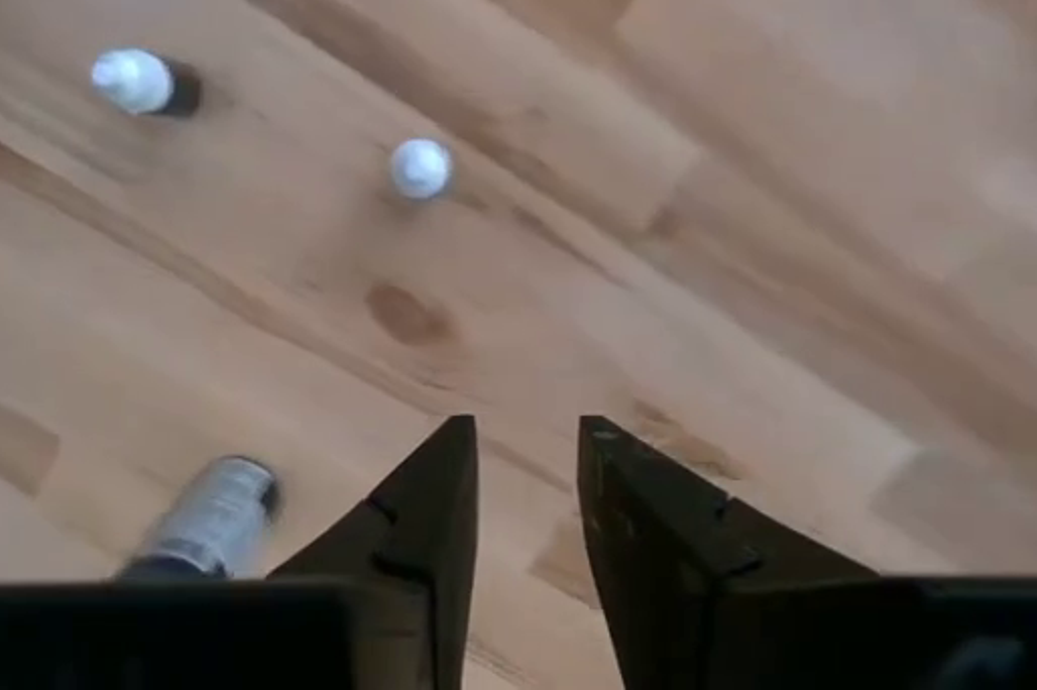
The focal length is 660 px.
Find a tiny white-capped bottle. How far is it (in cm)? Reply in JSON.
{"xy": [148, 83], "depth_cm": 19.4}
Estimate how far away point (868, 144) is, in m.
0.231
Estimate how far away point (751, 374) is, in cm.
25.3
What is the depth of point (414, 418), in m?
0.259
